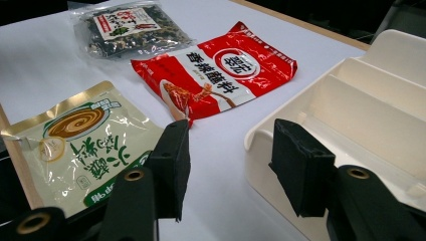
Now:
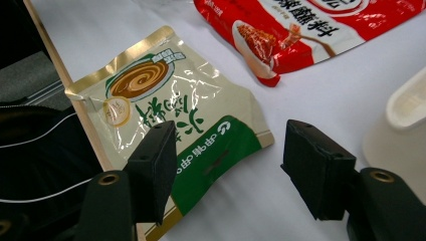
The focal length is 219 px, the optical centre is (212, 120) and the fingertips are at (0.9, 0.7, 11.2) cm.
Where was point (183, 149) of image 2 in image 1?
[109, 178]
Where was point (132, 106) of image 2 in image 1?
[67, 145]
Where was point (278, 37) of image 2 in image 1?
[192, 92]
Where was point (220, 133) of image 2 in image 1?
[140, 163]
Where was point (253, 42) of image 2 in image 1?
[174, 96]
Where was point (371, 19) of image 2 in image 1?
[260, 82]
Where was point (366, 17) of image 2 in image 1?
[257, 81]
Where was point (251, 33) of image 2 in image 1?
[172, 89]
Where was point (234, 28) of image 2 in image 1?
[161, 85]
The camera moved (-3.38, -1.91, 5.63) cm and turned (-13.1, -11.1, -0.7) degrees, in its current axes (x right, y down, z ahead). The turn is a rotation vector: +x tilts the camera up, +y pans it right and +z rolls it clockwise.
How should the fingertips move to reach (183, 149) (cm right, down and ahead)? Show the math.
Same point in image 1: (109, 178)
Lens distortion: small
With the camera's turn undone = (109, 178) rotated by (13.1, 11.1, 0.7) degrees = (159, 124)
Disparity in y = 124 − 149 = -25 px
Pixels from centre = 124 − 120 = 4 px
Depth = (focal length × move down − pixels from centre × move ahead) ÷ disparity = (219 × (-1.91) − 4 × 5.63) ÷ (-25) = (-418.29 − 22.52) ÷ (-25) = -440.81 ÷ (-25) = 17.6 cm
Right of the camera = (x − centre x) × depth ÷ focal length = (183 − 212) × 17.6 ÷ 219 = -2.3 cm
Down from the camera = (y − centre y) × depth ÷ focal length = (149 − 120) × 17.6 ÷ 219 = 2.3 cm
Offset = (right, down, depth) − fingertips = (-2.3, 2.3, 17.6) − (0.9, 0.7, 11.2) = (-3.2, 1.6, 6.4) cm
Between the fingers? no
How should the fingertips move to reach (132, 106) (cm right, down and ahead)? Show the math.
Same point in image 1: (67, 145)
Lens distortion: small
With the camera's turn undone = (67, 145) rotated by (13.1, 11.1, 0.7) degrees = (122, 93)
Disparity in y = 93 − 106 = -13 px
Pixels from centre = 93 − 120 = -27 px
Depth = (focal length × move down − pixels from centre × move ahead) ÷ disparity = (219 × (-1.91) − (-27) × 5.63) ÷ (-13) = (-418.29 − (-152.01)) ÷ (-13) = -266.28 ÷ (-13) = 20.5 cm
Right of the camera = (x − centre x) × depth ÷ focal length = (132 − 212) × 20.5 ÷ 219 = -7.5 cm
Down from the camera = (y − centre y) × depth ÷ focal length = (106 − 120) × 20.5 ÷ 219 = -1.3 cm
Offset = (right, down, depth) − fingertips = (-7.5, -1.3, 20.5) − (0.9, 0.7, 11.2) = (-8.4, -2.0, 9.3) cm
Between the fingers? no
